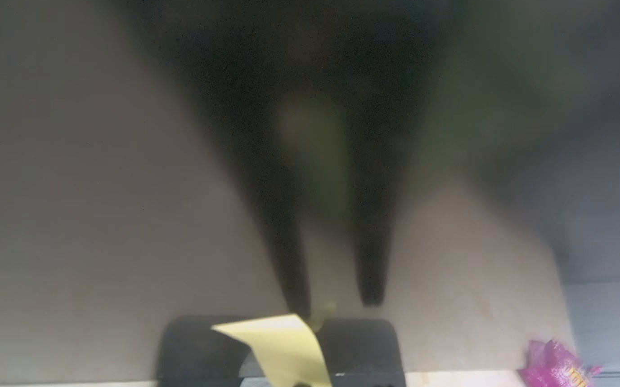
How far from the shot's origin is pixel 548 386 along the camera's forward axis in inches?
14.96

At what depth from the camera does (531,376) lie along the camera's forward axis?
393 mm

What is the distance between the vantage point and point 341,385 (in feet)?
0.939

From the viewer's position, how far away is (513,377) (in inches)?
16.10
